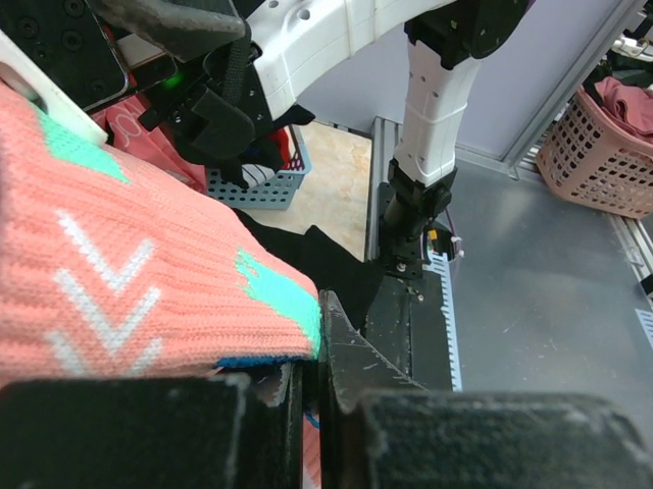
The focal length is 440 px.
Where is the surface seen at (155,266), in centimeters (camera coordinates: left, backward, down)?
(3.0, -7.5, 0.4)

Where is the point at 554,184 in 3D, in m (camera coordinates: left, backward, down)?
(-0.468, -0.916, -0.123)

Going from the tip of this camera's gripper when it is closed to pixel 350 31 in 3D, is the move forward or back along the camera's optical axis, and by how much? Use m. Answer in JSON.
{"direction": "forward", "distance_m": 0.149}

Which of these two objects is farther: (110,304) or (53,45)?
(53,45)

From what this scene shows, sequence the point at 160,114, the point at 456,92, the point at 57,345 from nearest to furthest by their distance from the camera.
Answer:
the point at 57,345 → the point at 160,114 → the point at 456,92

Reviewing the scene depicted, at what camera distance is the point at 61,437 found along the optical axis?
0.030 metres

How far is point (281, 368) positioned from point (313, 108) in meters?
0.864

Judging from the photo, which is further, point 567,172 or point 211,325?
point 567,172

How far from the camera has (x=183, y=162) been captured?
477mm

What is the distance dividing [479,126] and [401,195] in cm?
39.3

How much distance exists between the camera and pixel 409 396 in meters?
0.034

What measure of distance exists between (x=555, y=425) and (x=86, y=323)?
2.36 inches

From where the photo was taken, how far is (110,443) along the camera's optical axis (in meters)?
0.030

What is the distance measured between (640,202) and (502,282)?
0.431 metres

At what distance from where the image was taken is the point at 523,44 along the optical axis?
2.563ft

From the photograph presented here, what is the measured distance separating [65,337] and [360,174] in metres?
0.740

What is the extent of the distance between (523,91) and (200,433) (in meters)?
0.955

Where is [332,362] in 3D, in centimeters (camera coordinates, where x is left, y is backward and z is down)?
(-0.1, -8.6, 2.3)

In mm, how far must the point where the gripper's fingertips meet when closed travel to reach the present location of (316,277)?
434

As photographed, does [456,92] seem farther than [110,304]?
Yes

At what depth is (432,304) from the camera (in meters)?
0.626

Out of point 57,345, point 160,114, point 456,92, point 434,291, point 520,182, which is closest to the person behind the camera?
point 57,345

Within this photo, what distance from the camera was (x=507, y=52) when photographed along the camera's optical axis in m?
0.790

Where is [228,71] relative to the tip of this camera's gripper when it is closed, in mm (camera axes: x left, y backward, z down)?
(51, -100, -118)

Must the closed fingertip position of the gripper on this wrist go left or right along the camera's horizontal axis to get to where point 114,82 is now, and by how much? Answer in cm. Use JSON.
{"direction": "left", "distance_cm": 6.5}

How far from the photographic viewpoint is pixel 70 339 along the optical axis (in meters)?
0.061

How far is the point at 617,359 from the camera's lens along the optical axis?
2.183 feet
